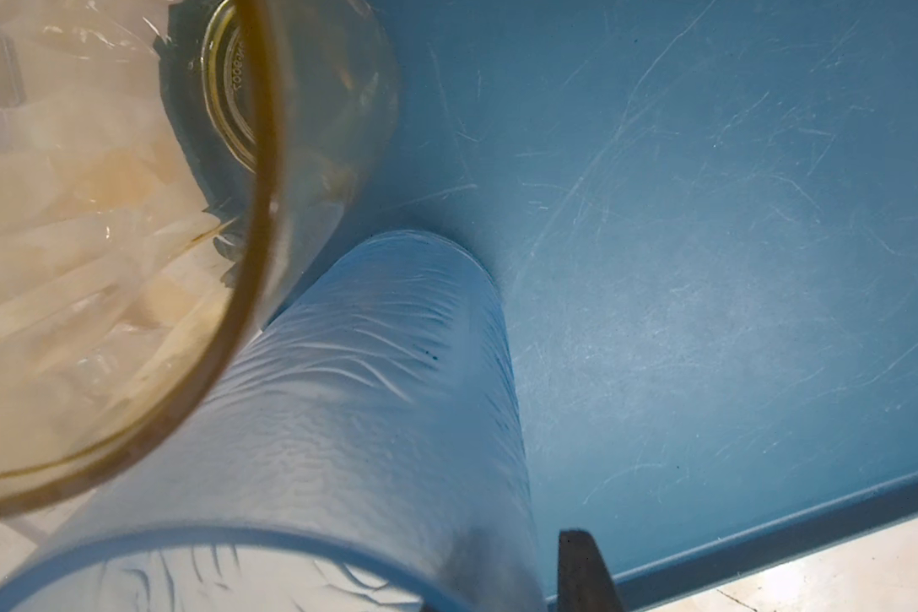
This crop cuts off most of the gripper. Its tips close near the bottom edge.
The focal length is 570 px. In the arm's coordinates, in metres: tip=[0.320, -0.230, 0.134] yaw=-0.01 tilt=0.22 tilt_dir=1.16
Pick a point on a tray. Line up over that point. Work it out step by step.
Tray: at (858, 52)
Going straight down, the gripper lands at: (485, 311)
Offset right in the picture: about 0.126 m
Offset up in the picture: about 0.083 m
Picture right, in the arm's axes = (cos(yaw), sin(yaw)) = (cos(-0.01), sin(-0.01)) = (1.000, -0.010)
Picture up, in the arm's axes = (-sin(yaw), cos(yaw)) = (0.010, 1.000)
Move = offset right * picture right + offset up * picture up = 0.126 * (1.000, -0.010) + 0.083 * (0.010, 1.000) = (0.127, 0.082) m
Target = tip + move = (0.320, -0.230) + (0.127, 0.082) = (0.447, -0.148) m
Length of the move = sqrt(0.127^2 + 0.082^2) = 0.151 m
Lined up before moving (within 0.02 m)? 0.151 >= 0.02, so no
